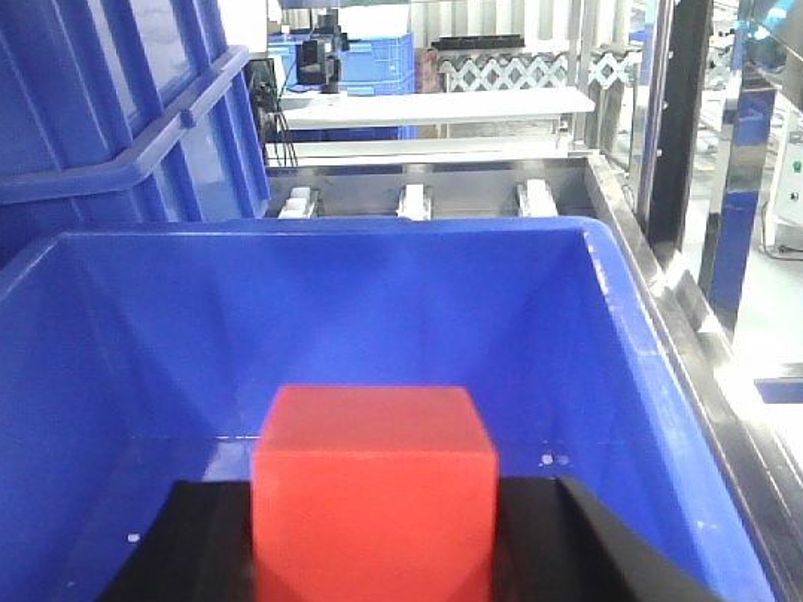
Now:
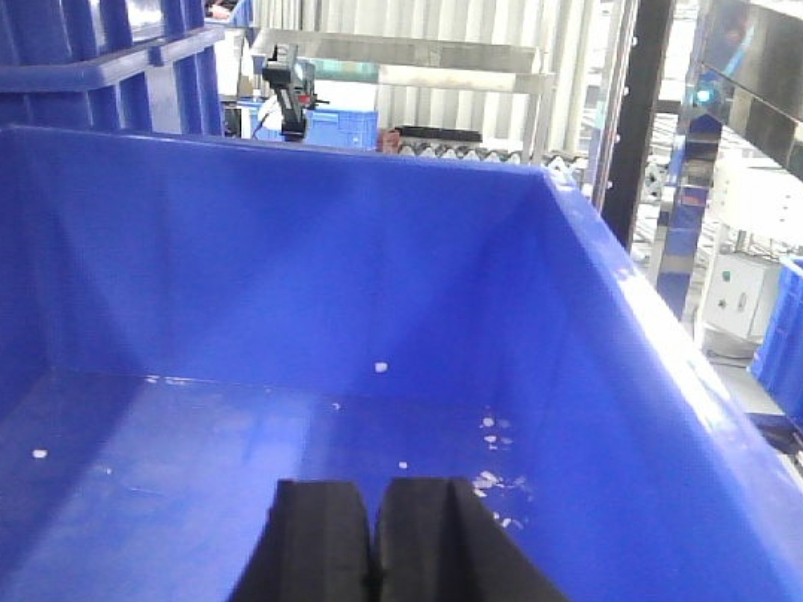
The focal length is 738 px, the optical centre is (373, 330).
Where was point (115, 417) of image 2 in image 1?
hidden
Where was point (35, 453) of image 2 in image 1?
[129, 538]
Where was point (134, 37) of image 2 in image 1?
[162, 98]
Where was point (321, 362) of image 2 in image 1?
hidden
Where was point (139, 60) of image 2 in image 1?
[172, 129]
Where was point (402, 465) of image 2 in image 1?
hidden
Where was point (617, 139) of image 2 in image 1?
[665, 105]
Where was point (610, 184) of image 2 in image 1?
[659, 151]
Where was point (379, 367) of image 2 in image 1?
hidden
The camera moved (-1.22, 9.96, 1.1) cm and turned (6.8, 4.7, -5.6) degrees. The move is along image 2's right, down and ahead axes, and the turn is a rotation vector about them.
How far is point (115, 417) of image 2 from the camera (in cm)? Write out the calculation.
In image 1: hidden, so can't triangulate
Estimated depth: about 48.1 cm
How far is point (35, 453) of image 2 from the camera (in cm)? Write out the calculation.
In image 1: (129, 538)
Lens distortion: small
With the camera's turn undone = (129, 538) rotated by (-6.8, -4.7, 5.6) degrees = (23, 615)
Shift in y = 615 - 453 = 162 px
Pixels from centre = 615 - 330 = 285 px
Depth = (focal length * move down - pixels from centre * move ahead) / shift = (738 * 9.96 - 285 * 1.1) / 162 = (7350.48 - 313.5) / 162 = 7036.98 / 162 = 43.4 cm
